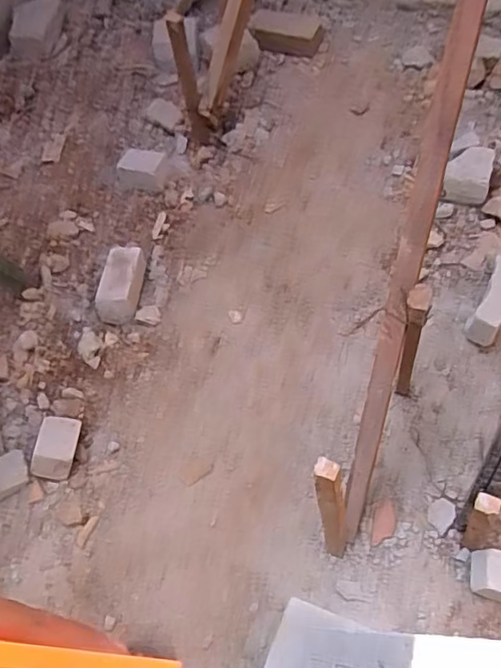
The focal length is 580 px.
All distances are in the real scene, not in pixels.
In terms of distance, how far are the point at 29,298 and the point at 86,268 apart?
0.15 m

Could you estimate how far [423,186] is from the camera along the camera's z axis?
0.83 meters

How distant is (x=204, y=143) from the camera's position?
1722mm

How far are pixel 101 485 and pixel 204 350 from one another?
36.6 cm

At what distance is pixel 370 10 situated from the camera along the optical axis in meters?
1.86

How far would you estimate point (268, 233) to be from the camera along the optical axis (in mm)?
1509

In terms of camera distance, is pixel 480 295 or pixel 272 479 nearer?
pixel 272 479

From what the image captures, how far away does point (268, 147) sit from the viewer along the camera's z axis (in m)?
1.67

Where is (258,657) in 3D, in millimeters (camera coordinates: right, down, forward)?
(13, 560, 946)

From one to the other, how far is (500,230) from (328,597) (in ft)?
3.19

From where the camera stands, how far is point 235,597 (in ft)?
3.40

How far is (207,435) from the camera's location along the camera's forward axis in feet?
3.98

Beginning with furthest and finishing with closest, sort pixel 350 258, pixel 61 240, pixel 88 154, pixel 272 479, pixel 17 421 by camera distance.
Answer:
pixel 88 154 → pixel 61 240 → pixel 350 258 → pixel 17 421 → pixel 272 479

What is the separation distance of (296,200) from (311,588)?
98.2 cm

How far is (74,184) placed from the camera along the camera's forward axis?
1697 mm

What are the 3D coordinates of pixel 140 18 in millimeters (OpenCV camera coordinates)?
(-343, -994, 2007)

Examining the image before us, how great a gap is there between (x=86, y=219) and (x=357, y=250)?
2.377 ft

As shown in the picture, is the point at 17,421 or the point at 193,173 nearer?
the point at 17,421

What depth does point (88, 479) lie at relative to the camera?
119.7cm

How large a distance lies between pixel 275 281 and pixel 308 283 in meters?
0.08

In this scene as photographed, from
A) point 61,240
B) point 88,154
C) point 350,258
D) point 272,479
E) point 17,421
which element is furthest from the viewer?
point 88,154

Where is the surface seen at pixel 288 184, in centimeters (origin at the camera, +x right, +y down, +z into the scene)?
(10.5, -39.5, 159.7)

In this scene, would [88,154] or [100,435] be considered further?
[88,154]
